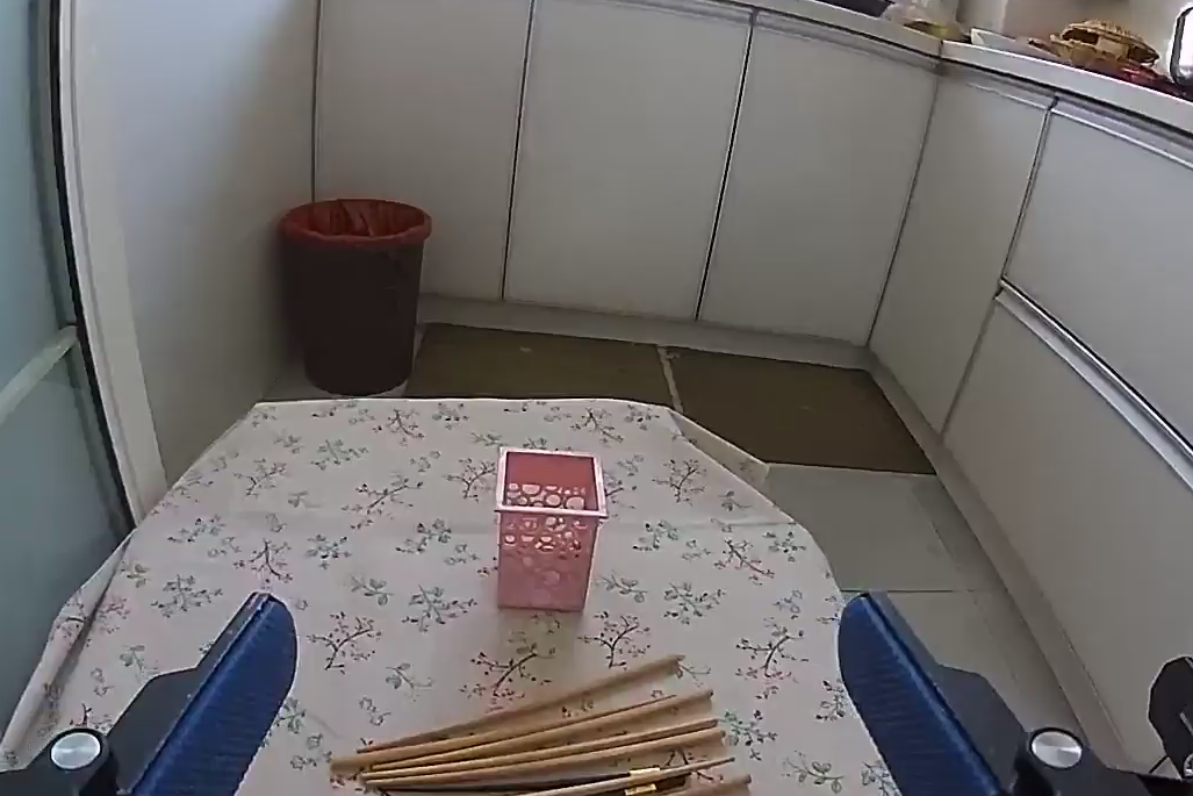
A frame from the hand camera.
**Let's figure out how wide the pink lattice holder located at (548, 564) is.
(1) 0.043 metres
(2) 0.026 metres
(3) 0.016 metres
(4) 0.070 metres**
4

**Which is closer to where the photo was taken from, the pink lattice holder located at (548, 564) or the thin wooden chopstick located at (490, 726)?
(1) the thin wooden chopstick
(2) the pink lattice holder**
1

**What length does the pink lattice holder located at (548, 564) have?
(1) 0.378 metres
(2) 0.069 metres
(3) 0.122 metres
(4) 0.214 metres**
3

